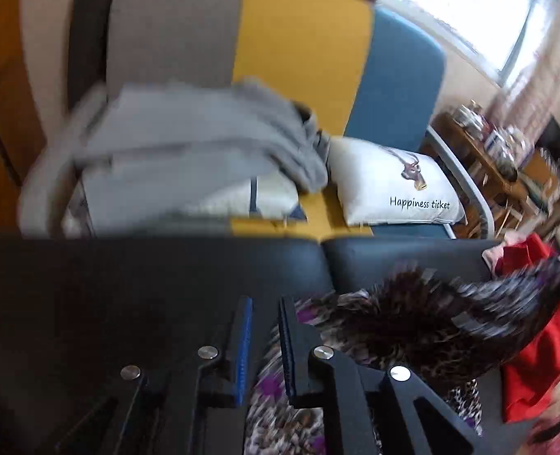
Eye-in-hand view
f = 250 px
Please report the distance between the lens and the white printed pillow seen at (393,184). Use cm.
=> 65 centimeters
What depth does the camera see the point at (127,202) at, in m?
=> 0.42 meters
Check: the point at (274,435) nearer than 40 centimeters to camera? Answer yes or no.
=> Yes
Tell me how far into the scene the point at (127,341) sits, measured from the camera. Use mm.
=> 226 millimeters
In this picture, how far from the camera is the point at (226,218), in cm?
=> 51 centimeters
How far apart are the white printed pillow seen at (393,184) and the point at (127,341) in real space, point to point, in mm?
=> 693 millimeters
